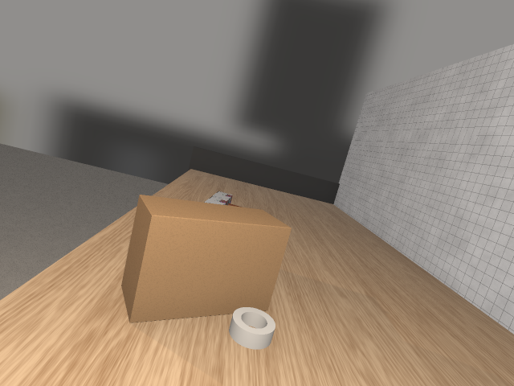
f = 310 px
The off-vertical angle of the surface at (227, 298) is 0 degrees.
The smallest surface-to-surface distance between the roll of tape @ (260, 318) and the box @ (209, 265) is 1.4 cm.
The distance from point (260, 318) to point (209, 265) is 9.4 cm.
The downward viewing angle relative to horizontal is 9 degrees.
